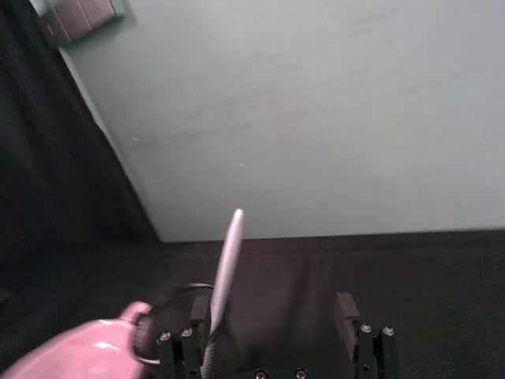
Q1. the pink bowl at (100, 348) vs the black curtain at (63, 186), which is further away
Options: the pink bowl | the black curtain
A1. the black curtain

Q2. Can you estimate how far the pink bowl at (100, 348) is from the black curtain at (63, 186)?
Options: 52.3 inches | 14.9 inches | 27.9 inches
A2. 27.9 inches

